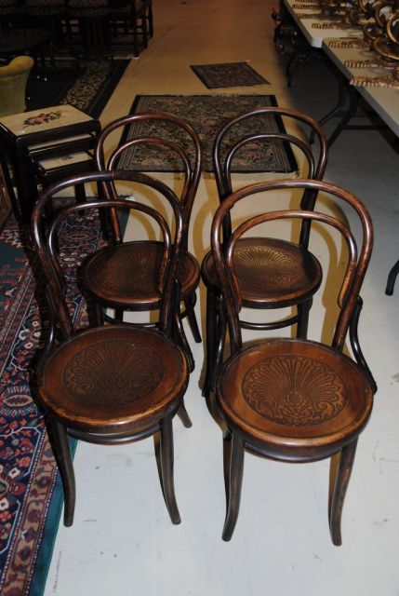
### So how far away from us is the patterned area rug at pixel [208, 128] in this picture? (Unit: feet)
14 ft, roughly.

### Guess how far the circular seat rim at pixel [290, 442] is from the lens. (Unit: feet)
It's about 6 ft away.

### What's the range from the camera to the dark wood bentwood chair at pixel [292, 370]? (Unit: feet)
That's 7 ft.

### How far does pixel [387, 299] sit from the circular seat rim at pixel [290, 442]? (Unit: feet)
My estimate is 4 ft.

